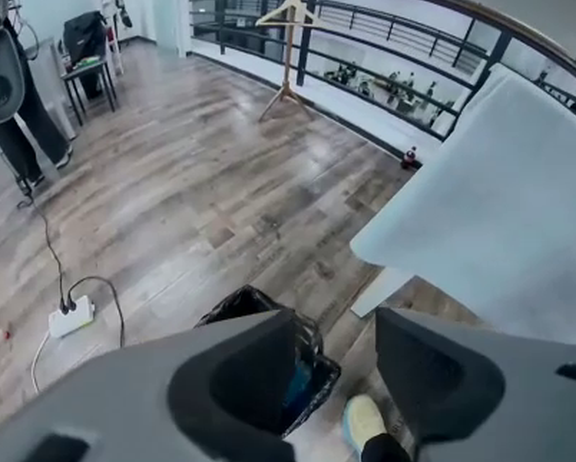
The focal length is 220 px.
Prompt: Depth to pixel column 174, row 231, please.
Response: Roughly 885 mm from the viewpoint.

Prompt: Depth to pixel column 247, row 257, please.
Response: Roughly 836 mm from the viewpoint.

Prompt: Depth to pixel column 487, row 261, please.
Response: Roughly 215 mm from the viewpoint.

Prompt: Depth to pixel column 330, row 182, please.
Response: Roughly 1068 mm from the viewpoint.

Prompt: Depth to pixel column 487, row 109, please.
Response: Roughly 122 mm from the viewpoint.

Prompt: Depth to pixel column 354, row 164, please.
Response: Roughly 1163 mm from the viewpoint.

